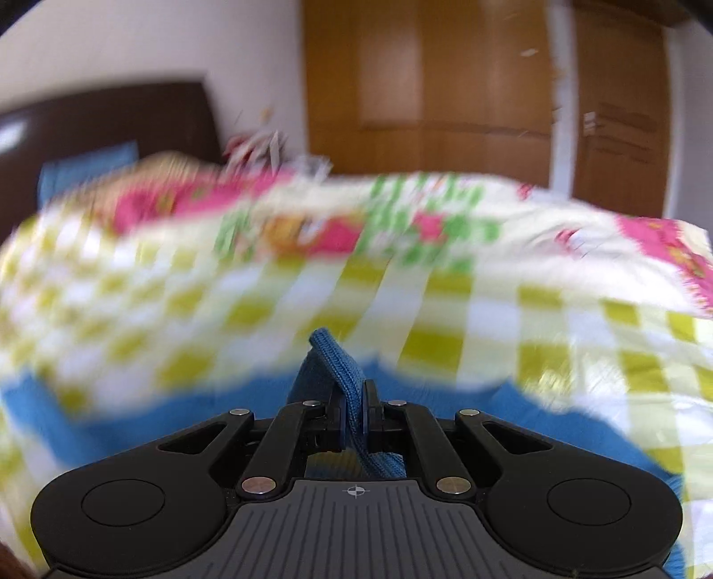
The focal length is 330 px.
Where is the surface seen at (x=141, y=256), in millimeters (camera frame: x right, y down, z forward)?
(-429, -103, 551)

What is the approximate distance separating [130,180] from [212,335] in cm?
80.2

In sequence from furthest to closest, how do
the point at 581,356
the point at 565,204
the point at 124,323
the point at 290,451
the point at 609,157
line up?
1. the point at 609,157
2. the point at 565,204
3. the point at 124,323
4. the point at 581,356
5. the point at 290,451

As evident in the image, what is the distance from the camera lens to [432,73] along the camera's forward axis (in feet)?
5.34

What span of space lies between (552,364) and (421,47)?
2.10m

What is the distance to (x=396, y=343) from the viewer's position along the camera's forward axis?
32.5cm

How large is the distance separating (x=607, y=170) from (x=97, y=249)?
296.9cm

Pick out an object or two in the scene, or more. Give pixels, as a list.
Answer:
- blue sleeve (332,360)

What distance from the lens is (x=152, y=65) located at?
0.93 m

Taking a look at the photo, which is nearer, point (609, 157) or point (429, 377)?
point (429, 377)

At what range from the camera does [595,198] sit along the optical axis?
2.01 metres

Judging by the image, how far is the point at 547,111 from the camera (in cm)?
149.3

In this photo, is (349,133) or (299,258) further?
(349,133)

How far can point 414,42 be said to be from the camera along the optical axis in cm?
154.9

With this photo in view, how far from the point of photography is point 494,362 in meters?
0.29

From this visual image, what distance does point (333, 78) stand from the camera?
6.079 ft

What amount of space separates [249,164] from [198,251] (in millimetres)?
1060

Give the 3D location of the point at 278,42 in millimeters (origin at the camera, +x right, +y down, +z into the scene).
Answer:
(-516, -1722, 1597)
